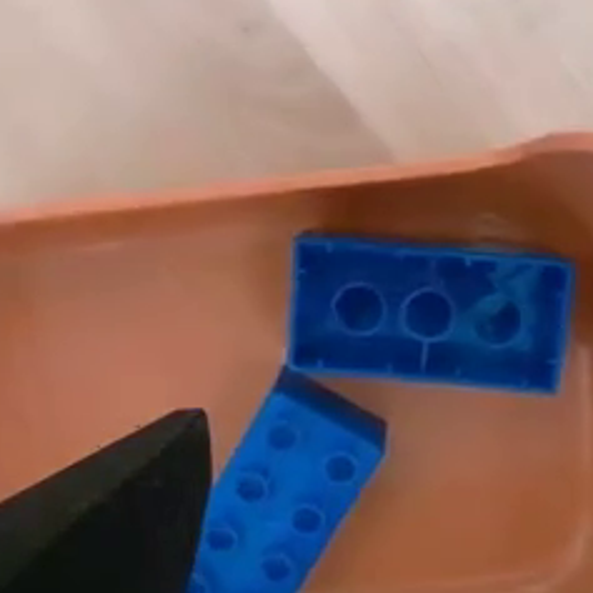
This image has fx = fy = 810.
the blue block at (409,311) physical width (centimeters) = 3.2
